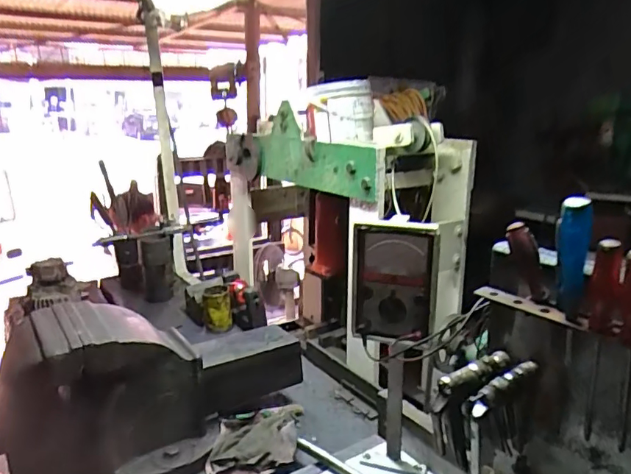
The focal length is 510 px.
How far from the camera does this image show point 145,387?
2.673 feet

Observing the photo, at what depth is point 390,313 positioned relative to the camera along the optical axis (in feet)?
2.511

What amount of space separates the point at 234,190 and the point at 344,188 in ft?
1.817

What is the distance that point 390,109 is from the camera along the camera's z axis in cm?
165.7

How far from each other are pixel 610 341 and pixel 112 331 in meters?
0.657

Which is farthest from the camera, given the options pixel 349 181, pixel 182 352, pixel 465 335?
pixel 349 181

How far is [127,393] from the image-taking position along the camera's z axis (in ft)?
2.617

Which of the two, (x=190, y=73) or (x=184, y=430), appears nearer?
(x=184, y=430)

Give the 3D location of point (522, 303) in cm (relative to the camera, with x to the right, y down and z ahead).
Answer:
(24.3, 7.8, 59.2)

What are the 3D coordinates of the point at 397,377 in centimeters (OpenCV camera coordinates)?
(13.5, 23.2, 83.1)

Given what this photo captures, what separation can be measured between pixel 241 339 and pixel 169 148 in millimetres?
768

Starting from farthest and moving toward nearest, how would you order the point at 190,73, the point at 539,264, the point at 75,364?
the point at 190,73, the point at 75,364, the point at 539,264

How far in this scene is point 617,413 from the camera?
54.1 cm

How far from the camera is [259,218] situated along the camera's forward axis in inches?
67.60

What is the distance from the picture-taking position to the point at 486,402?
22.28 inches

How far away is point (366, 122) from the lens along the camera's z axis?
4.435 feet

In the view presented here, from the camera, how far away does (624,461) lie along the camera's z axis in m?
0.549

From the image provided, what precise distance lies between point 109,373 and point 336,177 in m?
0.690

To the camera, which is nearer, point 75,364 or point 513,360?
point 513,360

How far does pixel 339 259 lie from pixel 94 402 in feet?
3.005

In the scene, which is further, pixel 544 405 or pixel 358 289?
pixel 358 289

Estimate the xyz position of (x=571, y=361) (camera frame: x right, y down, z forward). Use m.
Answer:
(0.287, 0.139, 0.565)

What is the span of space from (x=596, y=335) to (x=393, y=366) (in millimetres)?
367
